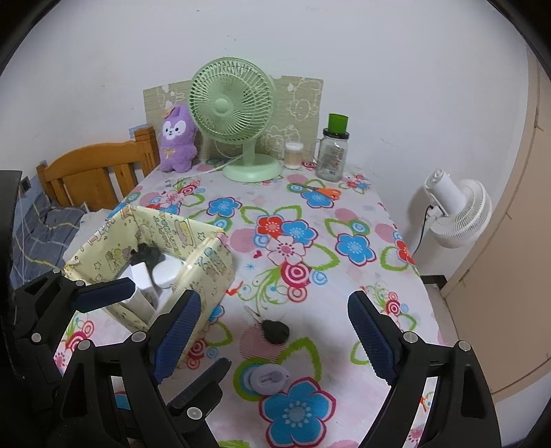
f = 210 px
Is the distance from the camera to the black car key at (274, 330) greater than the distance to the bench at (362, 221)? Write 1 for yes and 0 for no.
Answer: 0
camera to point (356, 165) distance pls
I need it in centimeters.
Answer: 67.4 cm
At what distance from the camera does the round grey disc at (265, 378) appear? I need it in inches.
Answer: 7.9 in
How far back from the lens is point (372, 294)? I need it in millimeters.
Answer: 298 mm
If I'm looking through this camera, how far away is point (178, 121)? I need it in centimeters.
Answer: 53.2 cm
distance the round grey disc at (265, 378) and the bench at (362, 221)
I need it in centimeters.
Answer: 36.6 cm
